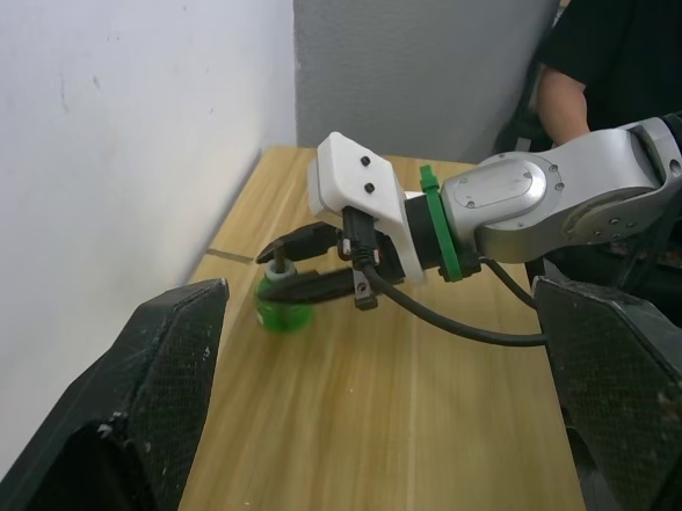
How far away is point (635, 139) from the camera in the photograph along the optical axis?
23.7cm

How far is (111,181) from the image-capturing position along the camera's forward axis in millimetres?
260

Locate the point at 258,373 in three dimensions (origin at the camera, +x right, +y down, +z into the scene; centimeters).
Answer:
(-5.6, 7.9, 30.8)

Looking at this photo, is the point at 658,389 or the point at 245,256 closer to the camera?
the point at 658,389

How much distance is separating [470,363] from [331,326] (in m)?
0.102

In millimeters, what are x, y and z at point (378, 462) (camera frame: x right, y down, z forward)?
(21, 120, 265)

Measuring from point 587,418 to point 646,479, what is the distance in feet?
0.053

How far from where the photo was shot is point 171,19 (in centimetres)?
29.0

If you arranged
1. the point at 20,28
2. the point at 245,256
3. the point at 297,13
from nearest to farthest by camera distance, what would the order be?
the point at 20,28 → the point at 245,256 → the point at 297,13

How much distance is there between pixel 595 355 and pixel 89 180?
0.244 metres

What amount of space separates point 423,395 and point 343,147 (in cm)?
16.7

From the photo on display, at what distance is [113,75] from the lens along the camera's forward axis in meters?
0.244

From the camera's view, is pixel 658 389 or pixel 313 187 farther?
pixel 313 187

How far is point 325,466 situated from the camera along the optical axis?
263mm

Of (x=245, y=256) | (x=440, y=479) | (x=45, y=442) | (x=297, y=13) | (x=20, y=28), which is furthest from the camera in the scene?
(x=297, y=13)

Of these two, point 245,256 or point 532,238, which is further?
point 245,256

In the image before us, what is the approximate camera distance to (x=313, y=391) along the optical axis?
0.299 metres

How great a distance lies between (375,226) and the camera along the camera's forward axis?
243 millimetres

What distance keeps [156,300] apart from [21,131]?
15.6 cm

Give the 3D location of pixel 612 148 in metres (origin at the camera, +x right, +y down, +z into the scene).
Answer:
(0.139, -0.055, 0.233)

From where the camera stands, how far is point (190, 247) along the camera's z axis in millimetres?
391

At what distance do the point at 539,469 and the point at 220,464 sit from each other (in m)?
0.184

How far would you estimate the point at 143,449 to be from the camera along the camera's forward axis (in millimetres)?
62
